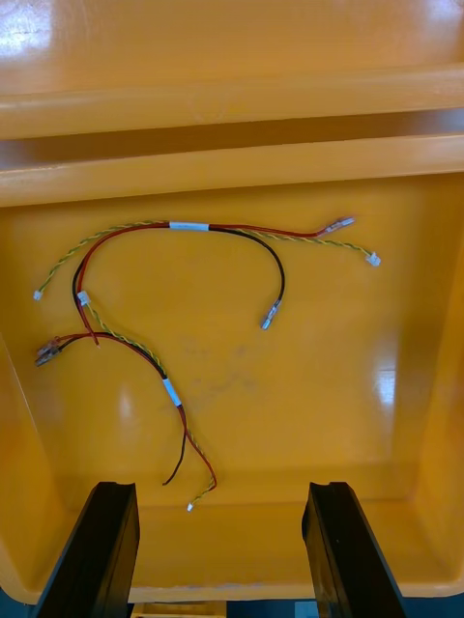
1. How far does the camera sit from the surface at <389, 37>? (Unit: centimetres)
Roughly 18.7 centimetres
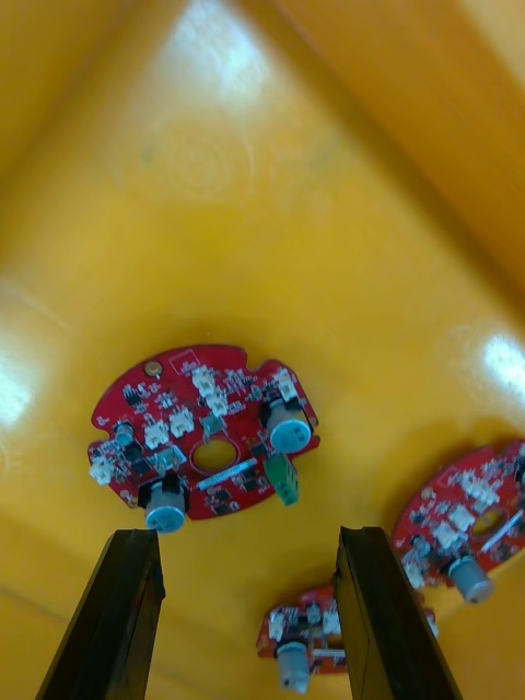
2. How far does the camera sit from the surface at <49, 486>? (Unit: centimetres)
Roughly 18.6 centimetres
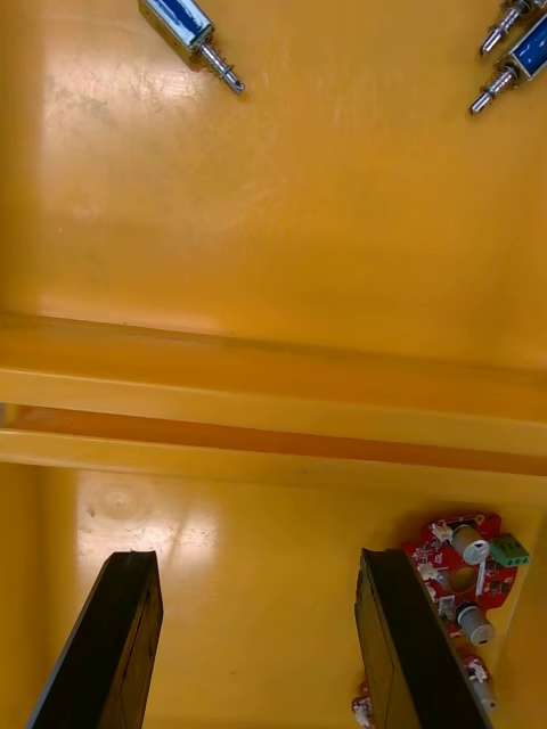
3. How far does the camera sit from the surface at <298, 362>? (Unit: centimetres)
Roughly 21.4 centimetres
